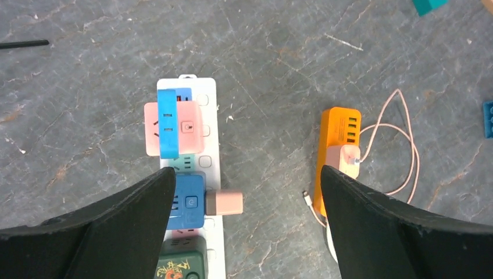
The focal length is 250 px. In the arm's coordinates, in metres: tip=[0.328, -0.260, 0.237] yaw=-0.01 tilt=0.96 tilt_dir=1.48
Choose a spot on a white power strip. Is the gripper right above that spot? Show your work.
White power strip: at (202, 85)
Where the gripper would land: (230, 164)
Offset right in the image ≈ -0.040 m
Offset up in the image ≈ 0.108 m
Image right, in the arm's axes = (cos(yaw), sin(yaw)) = (cos(-0.01), sin(-0.01)) = (1.000, -0.010)
Image up, in the arm's axes = (-sin(yaw), cos(yaw)) = (0.010, 1.000)
Move = offset right × image right + offset up × image up = -0.040 × (1.000, -0.010) + 0.108 × (0.010, 1.000) = (-0.039, 0.108) m
New position = tip + move = (0.328, -0.260) + (-0.039, 0.108) = (0.289, -0.152) m
Length of the move = √((-0.039)² + 0.108²) = 0.115 m
Lined up (within 0.02 m)? 0.115 ≥ 0.02, so no
